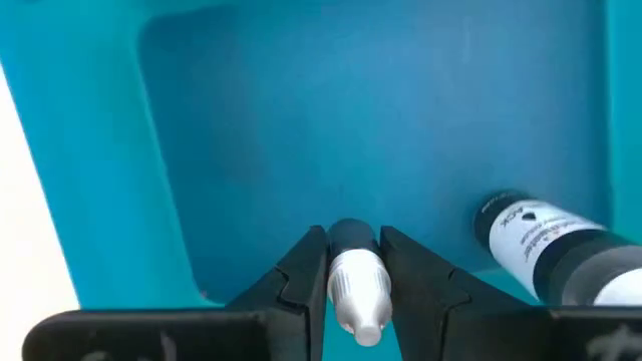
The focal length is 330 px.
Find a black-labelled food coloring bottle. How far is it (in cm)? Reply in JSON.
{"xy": [572, 261], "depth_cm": 11.3}
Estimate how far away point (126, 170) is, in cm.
15.6
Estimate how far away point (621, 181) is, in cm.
16.3
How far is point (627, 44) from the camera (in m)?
0.151
